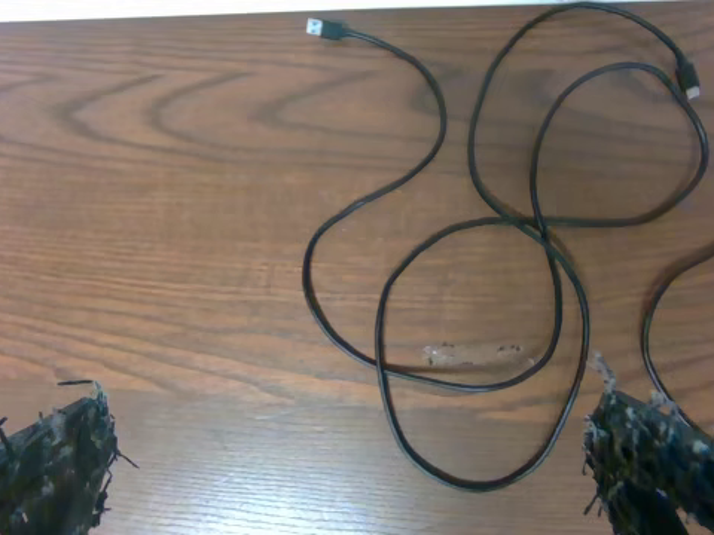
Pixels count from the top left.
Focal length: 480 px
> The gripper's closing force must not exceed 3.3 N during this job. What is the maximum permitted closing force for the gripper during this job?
The maximum permitted closing force is 3.3 N.
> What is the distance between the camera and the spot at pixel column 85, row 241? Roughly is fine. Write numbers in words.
forty-two centimetres
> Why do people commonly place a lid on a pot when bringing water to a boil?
A lid traps heat and steam, which helps the water boil sooner.
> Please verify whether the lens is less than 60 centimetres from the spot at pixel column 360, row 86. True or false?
true
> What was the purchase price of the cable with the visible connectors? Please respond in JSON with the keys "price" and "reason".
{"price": null, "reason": "The purchase price cannot be determined from the photo."}
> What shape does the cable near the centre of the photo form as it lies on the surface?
It forms curving, overlapping loops.
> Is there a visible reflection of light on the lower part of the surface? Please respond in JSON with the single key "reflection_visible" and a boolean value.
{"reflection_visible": true}
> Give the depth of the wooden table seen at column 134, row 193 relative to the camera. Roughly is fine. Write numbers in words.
forty-two centimetres
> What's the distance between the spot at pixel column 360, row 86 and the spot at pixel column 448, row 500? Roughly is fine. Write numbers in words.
thirty-four centimetres
